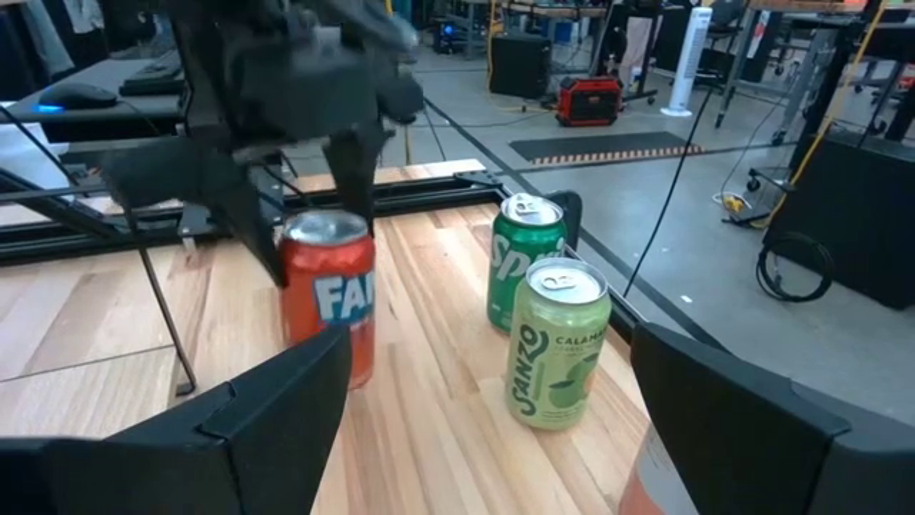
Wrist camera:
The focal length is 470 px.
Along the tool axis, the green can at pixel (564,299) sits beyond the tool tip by 17.3 centimetres.
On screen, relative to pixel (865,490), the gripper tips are higher.
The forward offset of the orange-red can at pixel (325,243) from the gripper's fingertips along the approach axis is 17.3 centimetres.
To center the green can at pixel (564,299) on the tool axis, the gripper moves 5.9 centimetres right and 7.2 centimetres down.
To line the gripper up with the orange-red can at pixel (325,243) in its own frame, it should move 9.0 centimetres left and 3.5 centimetres down.
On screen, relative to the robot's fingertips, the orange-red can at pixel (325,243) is higher.
